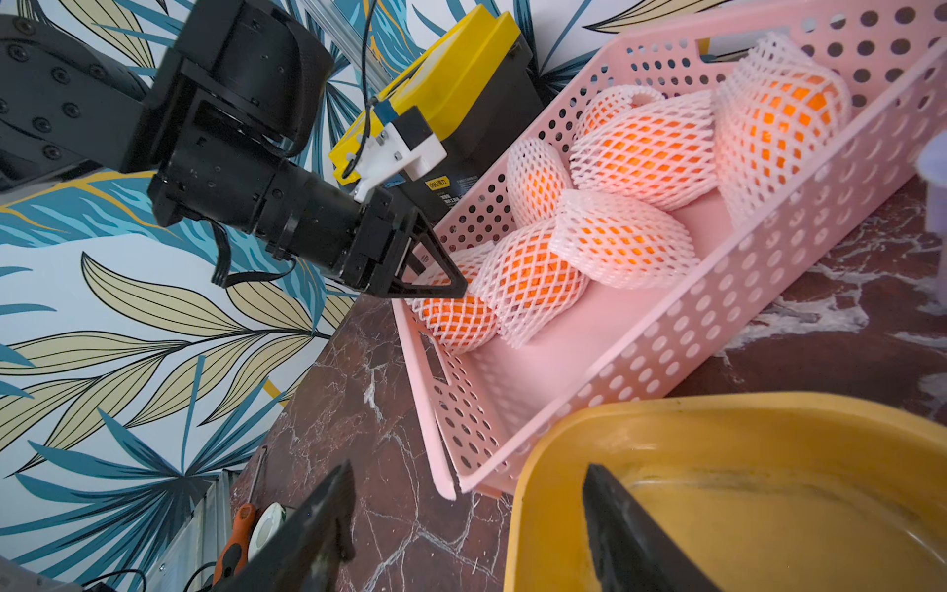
(1) Does hugging the right side of the frame give less or more clearance from the pink basket located at (619, 350) than hugging the left side?
Solution: Less
(2) Is it true that the part of the yellow tray located at (794, 488) is anywhere but the right half of the image?
Solution: No
